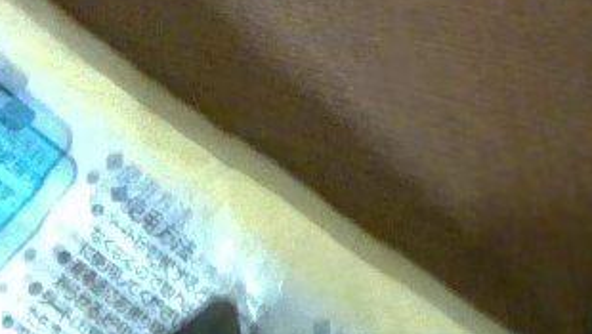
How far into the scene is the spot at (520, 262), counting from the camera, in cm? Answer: 10.2 centimetres
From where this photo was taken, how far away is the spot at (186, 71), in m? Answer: 0.136 metres
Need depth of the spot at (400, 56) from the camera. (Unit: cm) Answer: 11.0 centimetres
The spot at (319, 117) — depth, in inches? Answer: 4.7 inches
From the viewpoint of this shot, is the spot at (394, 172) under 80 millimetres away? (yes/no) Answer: no
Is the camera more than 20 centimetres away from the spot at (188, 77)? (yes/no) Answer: no
